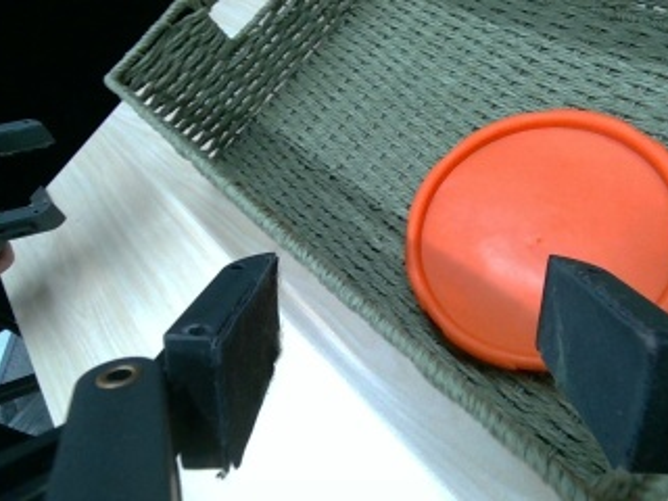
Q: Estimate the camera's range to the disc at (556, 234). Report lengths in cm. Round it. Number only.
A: 24
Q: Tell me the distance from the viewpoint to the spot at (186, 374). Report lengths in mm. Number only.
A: 70
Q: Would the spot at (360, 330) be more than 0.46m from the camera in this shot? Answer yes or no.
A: no
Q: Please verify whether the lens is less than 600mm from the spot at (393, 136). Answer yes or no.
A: yes
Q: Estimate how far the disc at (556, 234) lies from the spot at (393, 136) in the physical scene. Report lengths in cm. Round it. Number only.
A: 15
